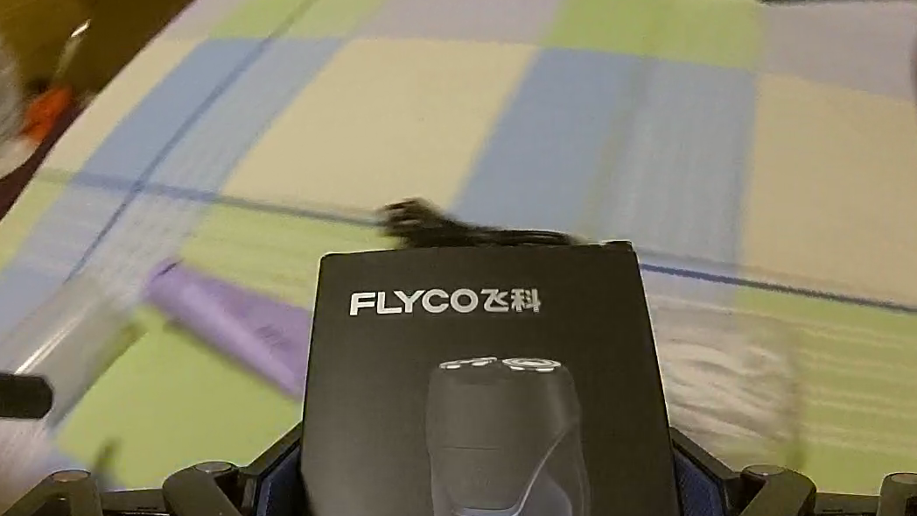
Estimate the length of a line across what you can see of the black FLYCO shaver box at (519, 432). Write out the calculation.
Physical span ~ 6.7 cm
Opposite edges: (304, 432), (668, 432)
Span in pixels = 668 - 304 = 364 px
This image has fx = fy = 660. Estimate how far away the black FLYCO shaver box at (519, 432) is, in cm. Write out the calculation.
Distance = focal length * physical span / span in pixels = 660 * 6.7 / 364 = 12.1 cm
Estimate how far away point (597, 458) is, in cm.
11.1
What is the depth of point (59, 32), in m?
0.93
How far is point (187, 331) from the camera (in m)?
0.29
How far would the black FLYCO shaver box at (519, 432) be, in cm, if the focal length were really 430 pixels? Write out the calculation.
Distance = focal length * physical span / span in pixels = 430 * 6.7 / 364 = 7.9 cm
